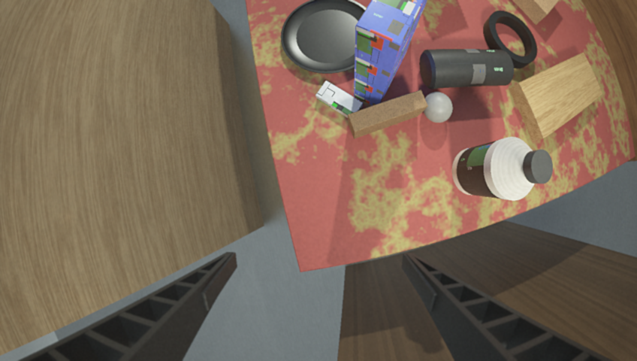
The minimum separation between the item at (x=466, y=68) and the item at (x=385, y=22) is 2 cm.
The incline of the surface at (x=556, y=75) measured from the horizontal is 0 degrees.
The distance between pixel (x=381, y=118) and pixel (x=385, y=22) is 12 cm.
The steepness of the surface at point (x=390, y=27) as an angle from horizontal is 0 degrees.
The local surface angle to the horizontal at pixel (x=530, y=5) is 90 degrees.
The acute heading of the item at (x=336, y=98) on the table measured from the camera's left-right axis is 35 degrees.
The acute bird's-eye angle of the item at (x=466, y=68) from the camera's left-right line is 8 degrees.
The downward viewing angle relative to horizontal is 83 degrees.
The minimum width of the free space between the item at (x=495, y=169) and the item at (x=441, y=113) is 5 cm.
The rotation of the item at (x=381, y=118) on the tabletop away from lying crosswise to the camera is 20 degrees.
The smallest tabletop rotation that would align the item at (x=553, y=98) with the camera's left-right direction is 25 degrees.
